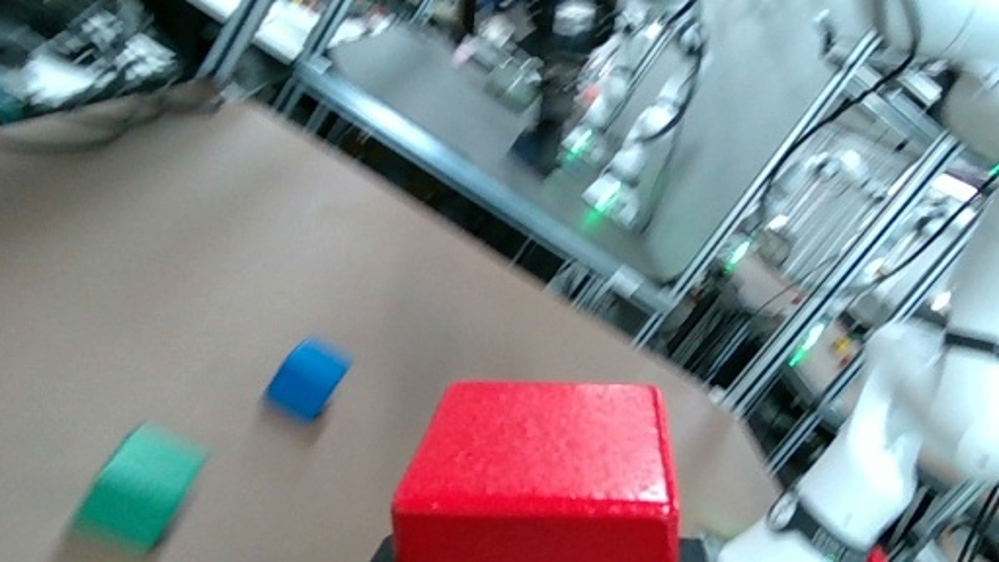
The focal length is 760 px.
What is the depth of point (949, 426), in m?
0.783
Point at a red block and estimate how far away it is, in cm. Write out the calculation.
Location: (533, 502)
Edges: (396, 549), (677, 555)
Apparent size = √((677 − 396)² + (555 − 549)²) = 281 px
Actual size ≈ 4.9 cm
Distance = focal length × actual size ÷ apparent size = 760 × 4.9 ÷ 281 = 13.3 cm
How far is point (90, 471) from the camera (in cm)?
51.7
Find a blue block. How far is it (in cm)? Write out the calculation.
Location: (303, 385)
Edges: (287, 410), (329, 344)
Apparent size = √((329 − 287)² + (410 − 344)²) = 78 px
Actual size ≈ 7.1 cm
Distance = focal length × actual size ÷ apparent size = 760 × 7.1 ÷ 78 = 69.2 cm
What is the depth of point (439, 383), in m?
0.934
